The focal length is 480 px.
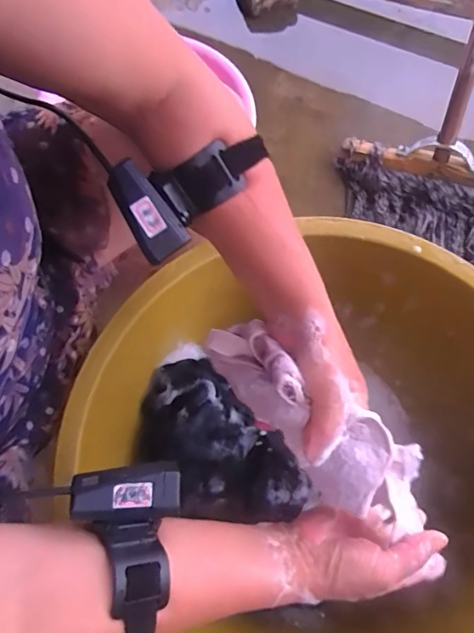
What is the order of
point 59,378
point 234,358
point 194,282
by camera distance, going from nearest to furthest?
1. point 234,358
2. point 59,378
3. point 194,282

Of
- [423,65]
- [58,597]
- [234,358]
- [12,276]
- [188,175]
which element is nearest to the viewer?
[12,276]

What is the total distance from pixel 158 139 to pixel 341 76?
102.0 cm

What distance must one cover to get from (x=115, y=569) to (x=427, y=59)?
3.875 ft

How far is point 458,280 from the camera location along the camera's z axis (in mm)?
486

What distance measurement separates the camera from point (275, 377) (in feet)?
1.12

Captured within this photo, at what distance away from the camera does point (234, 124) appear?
0.32 metres

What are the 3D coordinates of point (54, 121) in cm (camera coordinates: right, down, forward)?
(-15.3, -16.4, 40.7)

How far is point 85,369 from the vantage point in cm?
45.8

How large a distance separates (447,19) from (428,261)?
1005mm

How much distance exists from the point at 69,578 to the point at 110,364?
0.26 m

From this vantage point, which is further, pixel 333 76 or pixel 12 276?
pixel 333 76

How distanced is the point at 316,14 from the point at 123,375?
100.8cm

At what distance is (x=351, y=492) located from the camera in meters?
0.35

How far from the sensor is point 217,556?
337mm

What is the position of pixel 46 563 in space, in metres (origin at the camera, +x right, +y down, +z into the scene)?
(-0.112, 0.144, 0.284)

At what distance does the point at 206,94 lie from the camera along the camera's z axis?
1.003 feet

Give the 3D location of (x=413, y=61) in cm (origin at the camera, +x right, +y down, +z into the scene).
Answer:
(39.8, -57.5, 109.6)

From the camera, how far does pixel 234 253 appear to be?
34.8 cm

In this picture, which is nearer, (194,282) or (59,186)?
(59,186)

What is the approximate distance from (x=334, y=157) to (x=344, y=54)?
432mm

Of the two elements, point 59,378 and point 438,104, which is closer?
point 59,378

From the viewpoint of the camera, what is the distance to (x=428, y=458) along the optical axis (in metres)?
0.65
